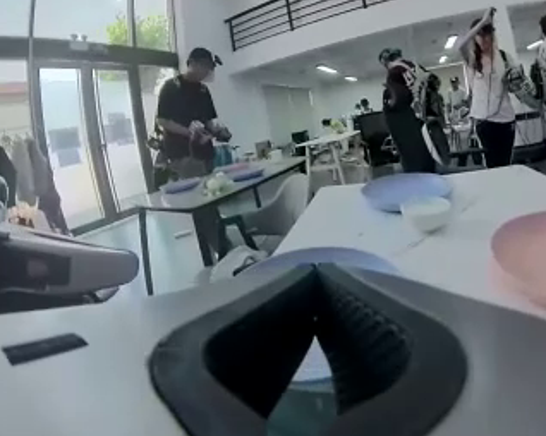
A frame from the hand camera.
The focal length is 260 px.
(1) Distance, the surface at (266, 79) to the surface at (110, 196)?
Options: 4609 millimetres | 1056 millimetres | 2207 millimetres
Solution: 4609 millimetres
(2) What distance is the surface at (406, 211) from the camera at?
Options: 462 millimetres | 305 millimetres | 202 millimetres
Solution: 462 millimetres
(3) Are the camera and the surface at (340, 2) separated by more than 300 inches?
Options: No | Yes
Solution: No
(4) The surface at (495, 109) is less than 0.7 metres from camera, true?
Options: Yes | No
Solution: No
